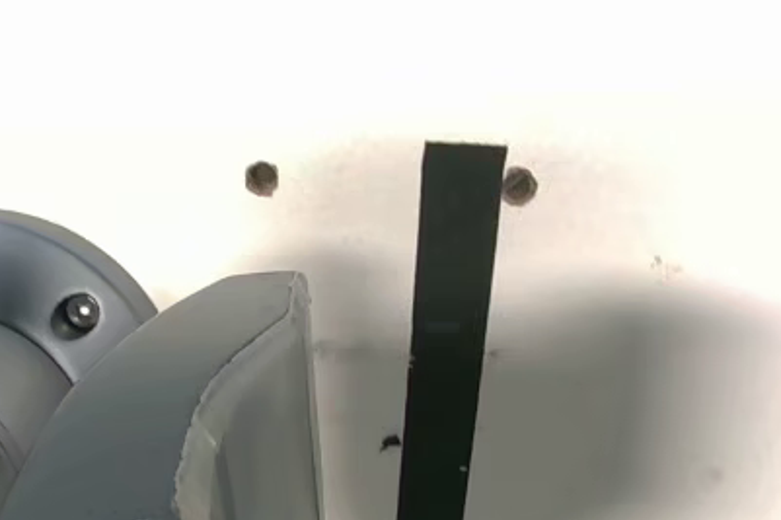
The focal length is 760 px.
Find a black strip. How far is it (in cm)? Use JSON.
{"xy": [448, 359], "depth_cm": 20.9}
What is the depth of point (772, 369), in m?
0.198
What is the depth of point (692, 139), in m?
0.179
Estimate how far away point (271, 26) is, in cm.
18.1
